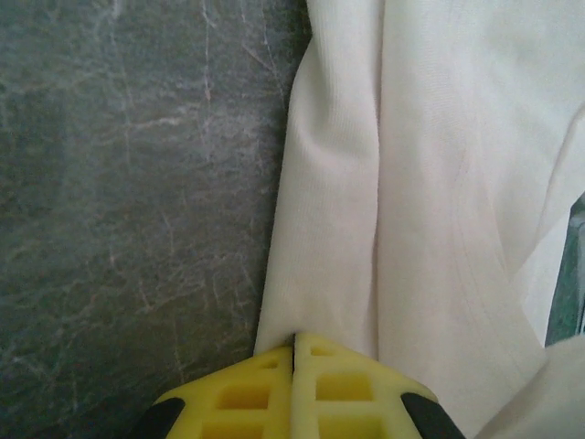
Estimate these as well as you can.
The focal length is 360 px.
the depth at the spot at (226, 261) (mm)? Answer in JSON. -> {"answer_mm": 79}
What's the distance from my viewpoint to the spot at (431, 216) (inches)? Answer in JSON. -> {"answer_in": 4.3}
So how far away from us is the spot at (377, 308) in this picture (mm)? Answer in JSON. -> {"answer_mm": 106}
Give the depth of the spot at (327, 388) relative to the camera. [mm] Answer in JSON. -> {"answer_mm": 71}
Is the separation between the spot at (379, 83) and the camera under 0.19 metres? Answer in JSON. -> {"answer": true}
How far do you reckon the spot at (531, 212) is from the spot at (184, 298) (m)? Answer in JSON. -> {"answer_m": 0.165}
